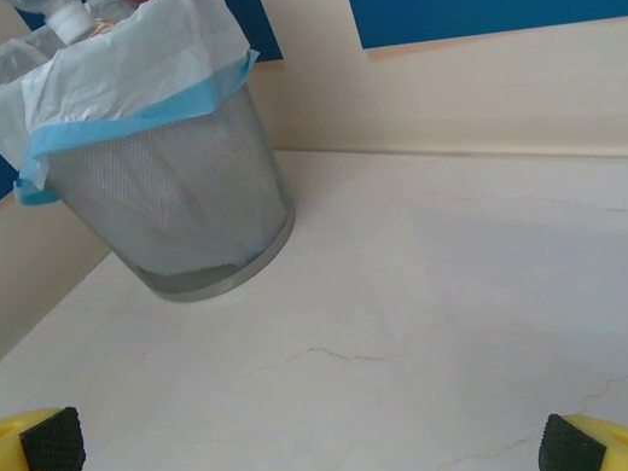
From the wrist camera, does the bag at x=124, y=59 show up left or right of the gripper? Tell me briefly. Left, judging by the image.
How far above or below the gripper's pointing line does the bag at x=124, y=59 sit in the in-hand camera? Tell me briefly. Shift 5.2cm up to line up.
How far ahead along the tool axis is the bag at x=124, y=59 from the TCP? Tell me briefly. The bag at x=124, y=59: 31.1cm.
